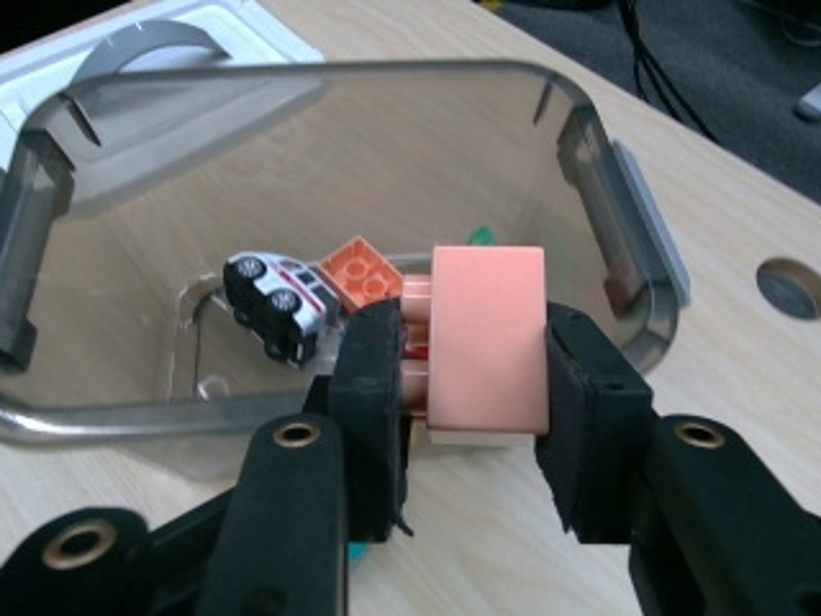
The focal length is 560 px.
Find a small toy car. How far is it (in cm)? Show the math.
Pixel: (283, 301)
Endpoints: (232, 255), (317, 340)
Size in the image = √((317 − 232)² + (340 − 255)²) = 120 px
True size ≈ 6.3 cm
Depth = focal length × true size / size in the image = 560 × 6.3 / 120 = 29.4 cm
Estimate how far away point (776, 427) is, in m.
0.310
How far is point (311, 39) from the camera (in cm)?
46.6
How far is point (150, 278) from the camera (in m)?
0.315
